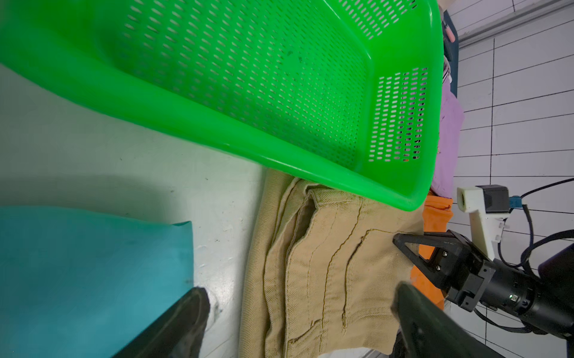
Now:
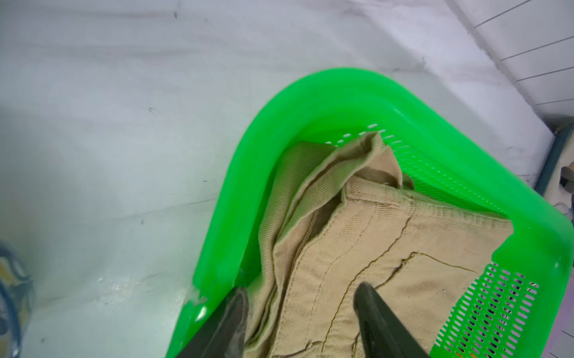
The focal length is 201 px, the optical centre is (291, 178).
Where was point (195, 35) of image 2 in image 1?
out of view
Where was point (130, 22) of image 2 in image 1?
out of view
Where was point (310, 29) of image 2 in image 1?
out of view
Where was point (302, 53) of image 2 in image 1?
out of view
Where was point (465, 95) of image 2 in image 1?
out of view
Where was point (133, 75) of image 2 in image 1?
out of view
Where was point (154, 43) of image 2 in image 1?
out of view
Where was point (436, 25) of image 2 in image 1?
out of view
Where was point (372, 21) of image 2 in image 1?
out of view
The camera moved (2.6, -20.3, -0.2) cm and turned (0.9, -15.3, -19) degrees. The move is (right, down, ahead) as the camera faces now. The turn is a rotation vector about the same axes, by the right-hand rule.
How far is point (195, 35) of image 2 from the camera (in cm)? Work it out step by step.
Same point in image 1: out of view, so can't triangulate
Estimated depth ≈ 14.3 cm
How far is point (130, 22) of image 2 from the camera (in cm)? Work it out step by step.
Same point in image 1: out of view, so can't triangulate
Estimated depth ≈ 12.9 cm
